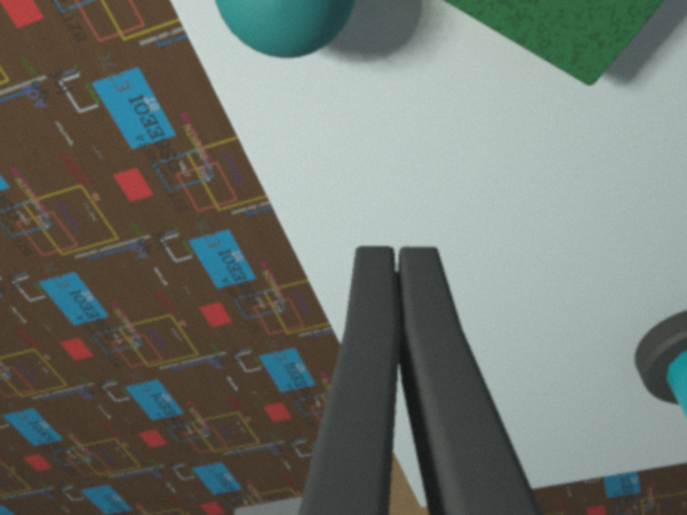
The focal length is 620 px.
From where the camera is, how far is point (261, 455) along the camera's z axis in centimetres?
189.8

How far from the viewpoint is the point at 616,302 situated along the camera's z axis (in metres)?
0.45

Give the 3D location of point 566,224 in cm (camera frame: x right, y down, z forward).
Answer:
(14.6, -2.2, 40.6)

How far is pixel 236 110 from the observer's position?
1.183 ft

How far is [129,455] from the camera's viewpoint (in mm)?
1911

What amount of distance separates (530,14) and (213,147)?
3.371 ft

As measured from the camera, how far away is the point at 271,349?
161.4 cm

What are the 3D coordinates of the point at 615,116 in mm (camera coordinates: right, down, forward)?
(158, -82, 357)

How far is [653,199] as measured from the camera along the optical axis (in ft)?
1.29

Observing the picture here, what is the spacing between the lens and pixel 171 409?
1.77 meters

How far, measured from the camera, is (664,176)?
1.254ft

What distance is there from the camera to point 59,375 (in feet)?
5.55

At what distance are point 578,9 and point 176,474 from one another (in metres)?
1.96

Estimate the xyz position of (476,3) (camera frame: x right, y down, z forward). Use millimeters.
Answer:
(62, -119, 286)

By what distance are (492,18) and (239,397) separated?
1.57 metres
